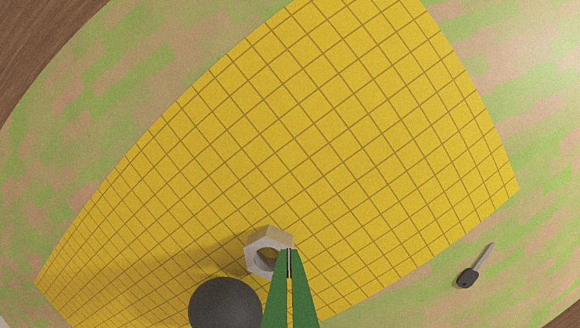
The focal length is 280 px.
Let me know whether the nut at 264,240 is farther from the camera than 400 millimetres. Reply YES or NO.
NO.
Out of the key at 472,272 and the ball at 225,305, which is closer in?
The ball.
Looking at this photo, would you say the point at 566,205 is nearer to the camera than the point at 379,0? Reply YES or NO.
NO.
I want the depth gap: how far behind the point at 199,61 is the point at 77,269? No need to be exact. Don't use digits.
Seventy-three millimetres.
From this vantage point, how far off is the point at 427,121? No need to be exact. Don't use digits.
One hundred ninety-nine millimetres.
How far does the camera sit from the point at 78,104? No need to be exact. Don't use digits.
Two hundred seventeen millimetres.
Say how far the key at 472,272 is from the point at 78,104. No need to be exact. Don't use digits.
Four hundred twenty-two millimetres.
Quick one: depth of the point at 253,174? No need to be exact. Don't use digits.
Two hundred twenty-one millimetres.
